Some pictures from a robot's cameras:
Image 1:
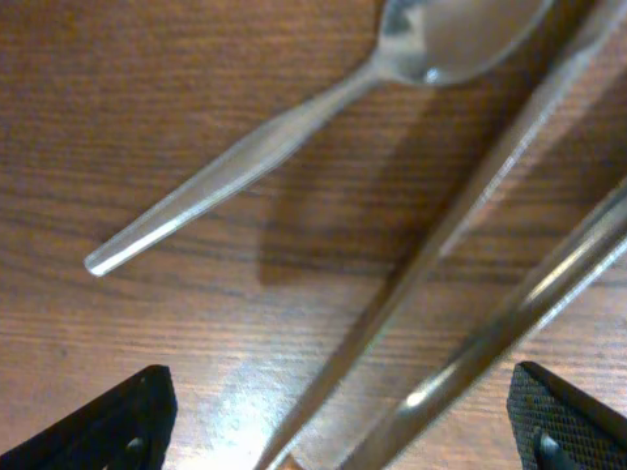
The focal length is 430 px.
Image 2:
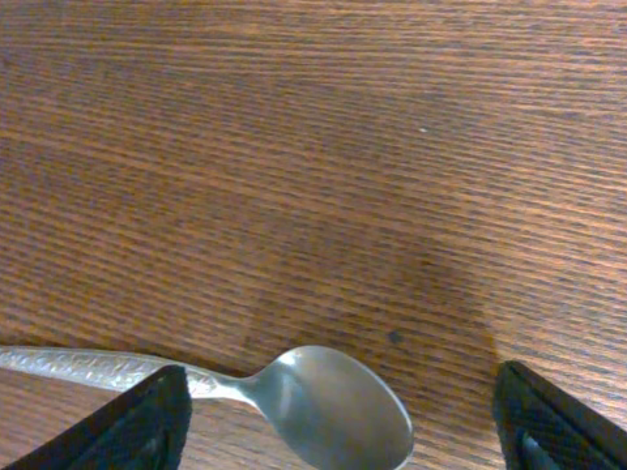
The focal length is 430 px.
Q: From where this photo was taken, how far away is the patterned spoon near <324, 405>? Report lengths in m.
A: 0.103 m or so.
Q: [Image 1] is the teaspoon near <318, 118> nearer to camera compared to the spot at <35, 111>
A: yes
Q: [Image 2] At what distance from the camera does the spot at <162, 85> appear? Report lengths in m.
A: I'd say 0.123 m.
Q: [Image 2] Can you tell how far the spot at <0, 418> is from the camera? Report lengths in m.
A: Somewhere near 0.131 m.
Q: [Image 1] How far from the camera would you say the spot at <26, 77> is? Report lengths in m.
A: I'd estimate 0.129 m.
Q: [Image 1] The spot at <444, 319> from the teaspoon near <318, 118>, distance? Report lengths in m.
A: Straight line: 0.060 m.
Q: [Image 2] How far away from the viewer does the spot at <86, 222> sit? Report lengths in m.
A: Roughly 0.127 m from the viewpoint.
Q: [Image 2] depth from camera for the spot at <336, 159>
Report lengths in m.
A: About 0.108 m.
